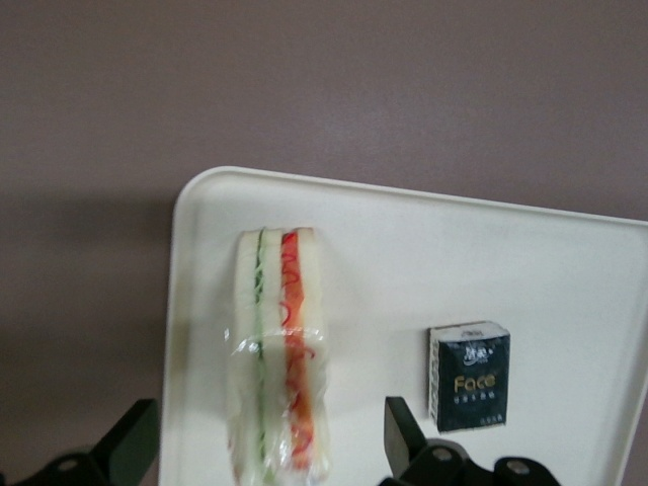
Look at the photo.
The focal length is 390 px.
From this vantage point, how far off is the box located at x=469, y=376? No need to be exact.

Looks like 268 mm.

From this vantage point, how far off is the point at x=154, y=324? No need to be exact.

Looks like 267 mm.

From this vantage point, how far off is the tray located at x=405, y=253? No need to be exact.

Looks like 283 mm.

